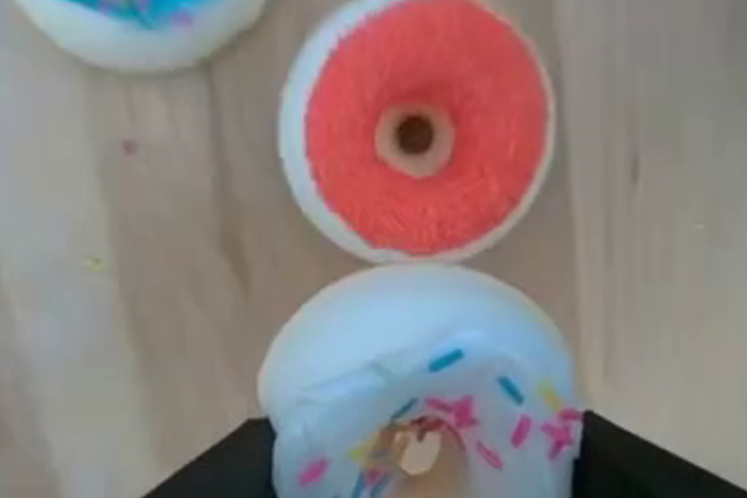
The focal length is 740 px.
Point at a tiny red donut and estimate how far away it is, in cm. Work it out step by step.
Location: (432, 55)
Endpoints: (338, 217), (521, 35)
Size in pixels = sqrt((521 - 338)^2 + (217 - 35)^2) = 258 px
True size: about 4.5 cm
Depth = focal length * true size / size in pixels = 740 * 4.5 / 258 = 12.9 cm
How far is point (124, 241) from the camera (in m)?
0.15
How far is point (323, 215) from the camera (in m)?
0.14
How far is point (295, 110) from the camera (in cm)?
12.9
